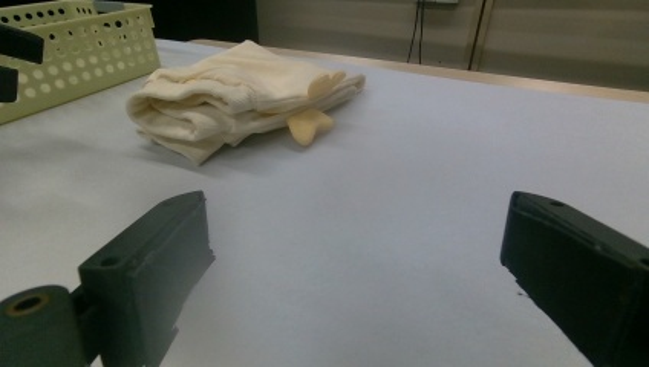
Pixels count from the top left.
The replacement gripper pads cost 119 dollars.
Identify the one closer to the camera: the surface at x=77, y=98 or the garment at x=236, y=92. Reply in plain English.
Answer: Closer: the garment at x=236, y=92
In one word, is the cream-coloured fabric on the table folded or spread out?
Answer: Folded
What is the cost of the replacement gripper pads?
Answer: 119 dollars
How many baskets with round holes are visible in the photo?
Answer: There is one basket with round holes.
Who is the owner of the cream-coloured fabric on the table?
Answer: The photo cannot show that.
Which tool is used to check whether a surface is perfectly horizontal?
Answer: A spirit level
